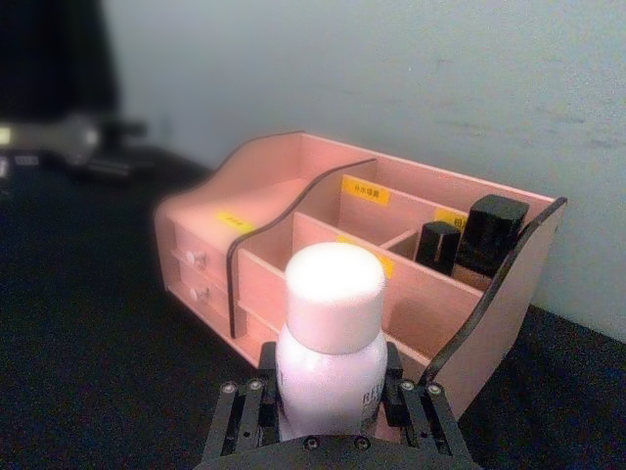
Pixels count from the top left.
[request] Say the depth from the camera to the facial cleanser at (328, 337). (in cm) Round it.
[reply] 12 cm
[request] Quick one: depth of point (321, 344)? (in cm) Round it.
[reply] 12 cm
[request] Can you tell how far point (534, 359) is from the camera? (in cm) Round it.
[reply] 32 cm
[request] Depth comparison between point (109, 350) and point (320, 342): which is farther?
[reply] Point (109, 350)
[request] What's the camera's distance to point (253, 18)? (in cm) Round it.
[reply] 56 cm
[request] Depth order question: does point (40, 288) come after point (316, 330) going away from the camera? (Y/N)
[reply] Y
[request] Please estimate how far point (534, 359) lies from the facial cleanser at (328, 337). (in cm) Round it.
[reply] 28 cm
